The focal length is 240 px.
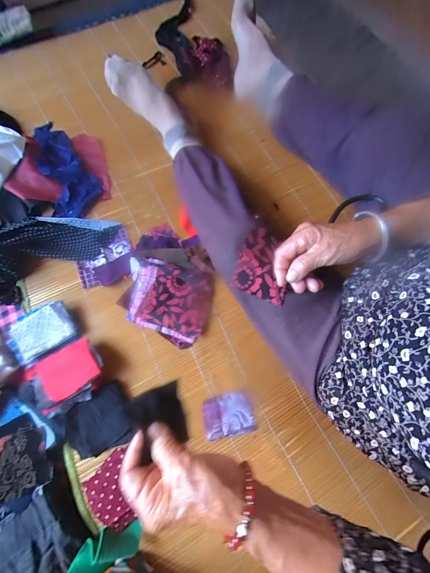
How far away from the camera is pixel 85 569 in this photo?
0.960ft

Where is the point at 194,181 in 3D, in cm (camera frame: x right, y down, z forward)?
(-3.5, -17.6, 39.6)

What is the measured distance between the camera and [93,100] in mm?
515

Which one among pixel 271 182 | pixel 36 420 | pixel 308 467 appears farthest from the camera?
pixel 271 182

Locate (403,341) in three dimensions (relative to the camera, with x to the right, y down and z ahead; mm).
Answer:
(177, 51, 221)

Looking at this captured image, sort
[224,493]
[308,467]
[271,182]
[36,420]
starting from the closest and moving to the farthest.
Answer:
[224,493] → [36,420] → [308,467] → [271,182]

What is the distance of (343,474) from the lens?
0.372 metres

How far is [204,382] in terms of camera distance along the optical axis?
386 mm

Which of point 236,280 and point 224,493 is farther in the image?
point 236,280

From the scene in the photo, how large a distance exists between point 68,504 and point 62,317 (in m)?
0.260

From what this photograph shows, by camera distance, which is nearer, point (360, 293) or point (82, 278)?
point (360, 293)

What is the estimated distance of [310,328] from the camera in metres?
0.326

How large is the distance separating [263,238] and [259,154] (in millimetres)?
315

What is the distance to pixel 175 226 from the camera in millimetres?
471

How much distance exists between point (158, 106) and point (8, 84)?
1.286 feet

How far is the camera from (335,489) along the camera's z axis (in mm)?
362

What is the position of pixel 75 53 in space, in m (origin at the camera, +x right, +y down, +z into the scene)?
(-0.341, -0.571, 0.578)

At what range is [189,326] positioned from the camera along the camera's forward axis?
0.399 m

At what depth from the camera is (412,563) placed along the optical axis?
0.611 feet

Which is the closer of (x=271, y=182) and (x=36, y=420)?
(x=36, y=420)

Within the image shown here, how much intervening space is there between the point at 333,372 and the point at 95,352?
0.346m

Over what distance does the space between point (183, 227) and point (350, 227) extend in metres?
0.297

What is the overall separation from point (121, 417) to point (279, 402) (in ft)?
0.831
